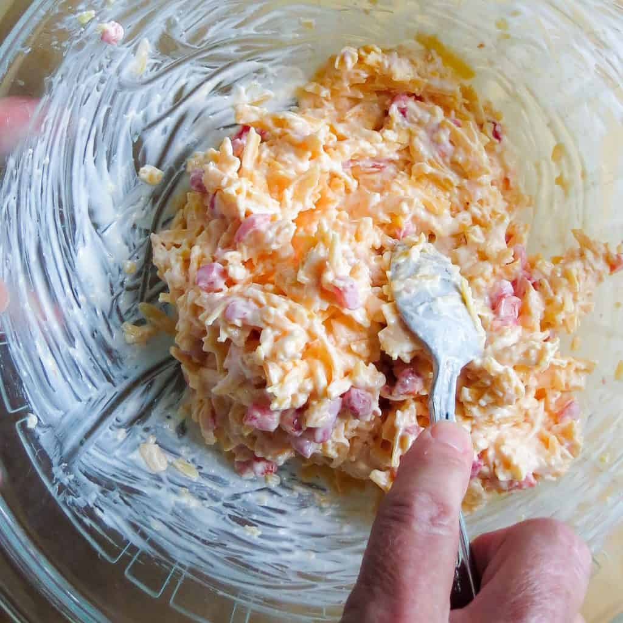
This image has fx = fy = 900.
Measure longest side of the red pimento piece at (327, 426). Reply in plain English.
At full length, the red pimento piece at (327, 426) measures close to 0.6 in.
